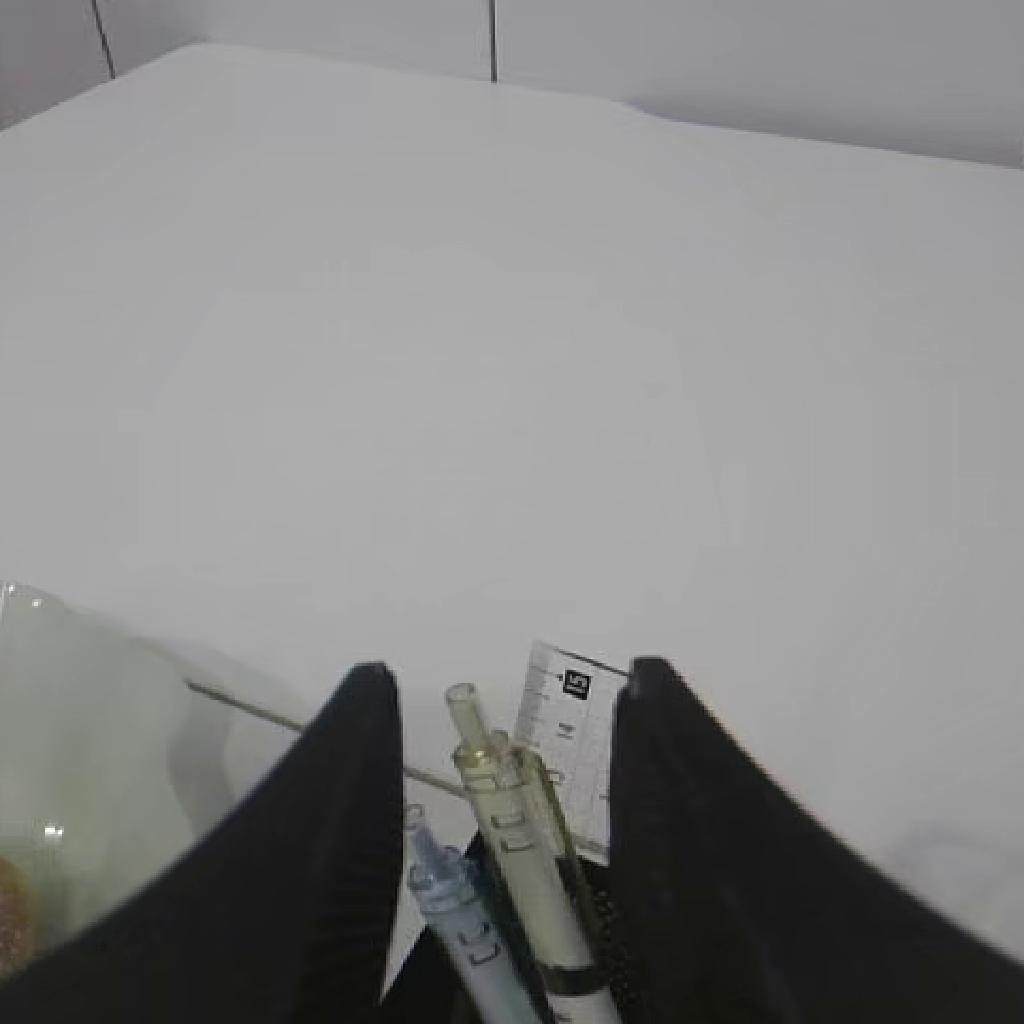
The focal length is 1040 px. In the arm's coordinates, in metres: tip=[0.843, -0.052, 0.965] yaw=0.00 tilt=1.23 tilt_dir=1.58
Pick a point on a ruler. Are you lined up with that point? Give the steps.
Ruler: pixel (566, 709)
Going straight down, the gripper lands at: (513, 1006)
Gap right in the picture: about 0.012 m
Gap up in the picture: about 0.042 m
Picture right, in the arm's axes = (cos(yaw), sin(yaw)) = (cos(0.00), sin(0.00)) = (1.000, 0.000)
Picture up, in the arm's axes = (-sin(yaw), cos(yaw)) = (0.000, 1.000)
Move = gap right * picture right + gap up * picture up = 0.012 * (1.000, 0.000) + 0.042 * (0.000, 1.000) = (0.012, 0.042) m
Goal = tip + move = (0.843, -0.052) + (0.012, 0.042) = (0.855, -0.010) m
Length of the move = sqrt(0.012^2 + 0.042^2) = 0.044 m
Lined up (within 0.02 m)? 0.044 >= 0.02, so no
